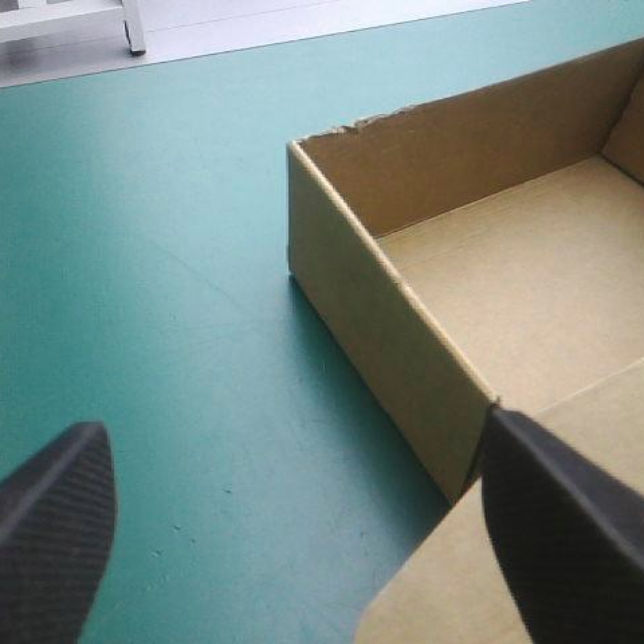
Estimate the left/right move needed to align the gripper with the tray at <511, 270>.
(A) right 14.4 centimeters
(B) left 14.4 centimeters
A

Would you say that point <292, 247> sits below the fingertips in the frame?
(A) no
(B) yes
A

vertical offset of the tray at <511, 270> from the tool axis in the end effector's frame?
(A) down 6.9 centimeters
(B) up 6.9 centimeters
A

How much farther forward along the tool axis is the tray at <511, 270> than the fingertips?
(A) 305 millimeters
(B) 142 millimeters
A

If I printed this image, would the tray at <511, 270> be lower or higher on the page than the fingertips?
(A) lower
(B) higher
B

